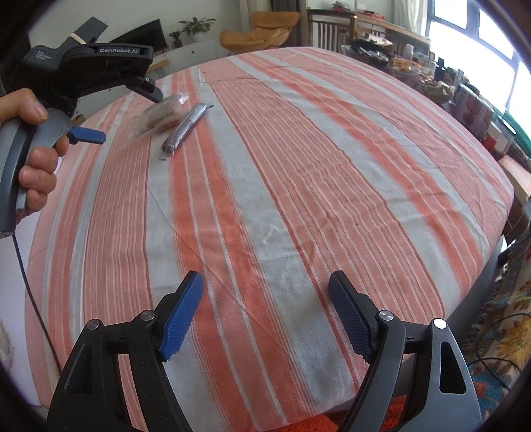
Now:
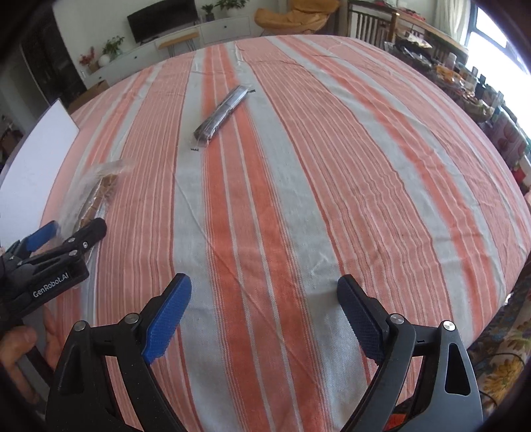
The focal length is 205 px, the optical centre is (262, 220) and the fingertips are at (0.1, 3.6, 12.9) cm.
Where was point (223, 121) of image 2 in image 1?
[186, 134]
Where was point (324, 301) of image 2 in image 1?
[277, 265]
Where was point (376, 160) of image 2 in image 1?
[321, 144]
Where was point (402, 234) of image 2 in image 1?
[351, 200]
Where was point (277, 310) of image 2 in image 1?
[235, 278]
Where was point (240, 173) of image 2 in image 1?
[200, 172]
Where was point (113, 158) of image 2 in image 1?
[95, 177]
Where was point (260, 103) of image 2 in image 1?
[217, 115]
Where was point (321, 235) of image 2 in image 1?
[270, 209]
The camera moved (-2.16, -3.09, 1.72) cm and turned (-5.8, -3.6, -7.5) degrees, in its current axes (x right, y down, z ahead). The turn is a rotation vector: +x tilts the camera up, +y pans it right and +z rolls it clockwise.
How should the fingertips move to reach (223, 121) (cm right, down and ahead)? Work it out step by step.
Match in image 1: (186, 134)
Lens distortion: too large to triangulate
Estimated depth ≈ 19.4 cm
Right of the camera ≈ -4.1 cm
Down from the camera ≈ -10.3 cm
From the fingertips = (right, down, depth) − fingertips = (-4.1, -10.3, 19.4) − (0.1, 3.6, 12.9) = (-4.2, -13.9, 6.5) cm
Would the fingertips close on that exact spot? no
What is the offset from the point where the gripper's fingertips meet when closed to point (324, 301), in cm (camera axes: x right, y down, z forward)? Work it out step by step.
Match in image 1: (277, 265)
Lens distortion: too large to triangulate
Estimated depth ≈ 11.1 cm
Right of the camera ≈ 3.6 cm
Down from the camera ≈ 4.8 cm
From the fingertips = (right, down, depth) − fingertips = (3.6, 4.8, 11.1) − (0.1, 3.6, 12.9) = (3.5, 1.2, -1.8) cm
Would the fingertips close on that exact spot? maybe
